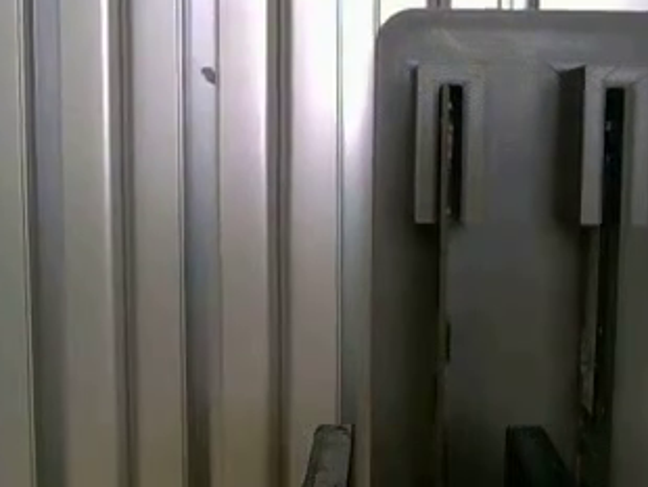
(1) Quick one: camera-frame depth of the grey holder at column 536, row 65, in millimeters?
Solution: 196 millimeters
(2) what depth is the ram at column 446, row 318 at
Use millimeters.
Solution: 204 millimeters
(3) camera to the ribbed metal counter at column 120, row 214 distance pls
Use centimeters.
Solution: 21.8 centimeters
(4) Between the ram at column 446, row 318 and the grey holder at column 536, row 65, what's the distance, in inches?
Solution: 2.6 inches
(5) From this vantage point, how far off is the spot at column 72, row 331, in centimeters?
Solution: 22.0 centimeters
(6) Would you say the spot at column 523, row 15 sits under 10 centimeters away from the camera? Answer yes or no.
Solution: No
